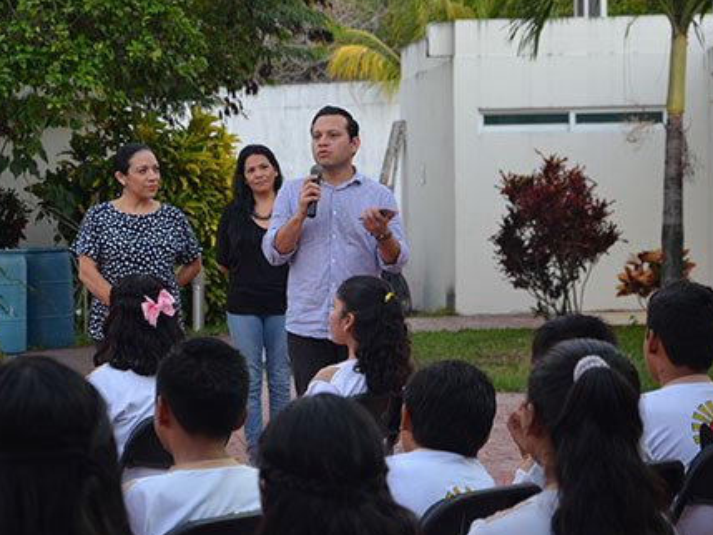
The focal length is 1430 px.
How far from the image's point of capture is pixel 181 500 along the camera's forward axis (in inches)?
135

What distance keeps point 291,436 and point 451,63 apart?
15.0m

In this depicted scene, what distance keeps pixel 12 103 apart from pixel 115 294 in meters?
6.16

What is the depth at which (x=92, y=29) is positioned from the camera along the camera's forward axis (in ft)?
36.2

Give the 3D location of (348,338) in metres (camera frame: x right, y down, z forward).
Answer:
(-0.03, 0.27, 5.46)

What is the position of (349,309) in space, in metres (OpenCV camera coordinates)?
(-0.03, 0.16, 5.45)

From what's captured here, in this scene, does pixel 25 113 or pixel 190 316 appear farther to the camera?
pixel 190 316

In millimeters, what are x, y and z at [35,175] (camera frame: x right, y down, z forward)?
(-3159, -908, 14011)

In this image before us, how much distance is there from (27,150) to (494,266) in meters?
6.77

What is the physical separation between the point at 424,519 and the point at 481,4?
69.3ft

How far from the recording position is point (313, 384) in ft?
17.2

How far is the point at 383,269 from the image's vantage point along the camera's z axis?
661 centimetres

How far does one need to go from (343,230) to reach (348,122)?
0.49 m

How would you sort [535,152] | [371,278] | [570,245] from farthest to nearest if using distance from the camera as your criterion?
[535,152] → [570,245] → [371,278]

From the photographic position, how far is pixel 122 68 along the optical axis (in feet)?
37.3

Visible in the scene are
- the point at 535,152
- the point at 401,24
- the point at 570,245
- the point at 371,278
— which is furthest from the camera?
the point at 401,24

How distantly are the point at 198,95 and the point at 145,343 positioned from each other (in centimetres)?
899

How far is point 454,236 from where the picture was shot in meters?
17.2

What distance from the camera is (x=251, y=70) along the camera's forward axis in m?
14.7

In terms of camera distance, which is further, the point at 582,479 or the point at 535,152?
the point at 535,152

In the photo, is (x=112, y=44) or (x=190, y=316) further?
(x=190, y=316)

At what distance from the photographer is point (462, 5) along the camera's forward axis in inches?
933

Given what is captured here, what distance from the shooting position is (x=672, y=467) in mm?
3973
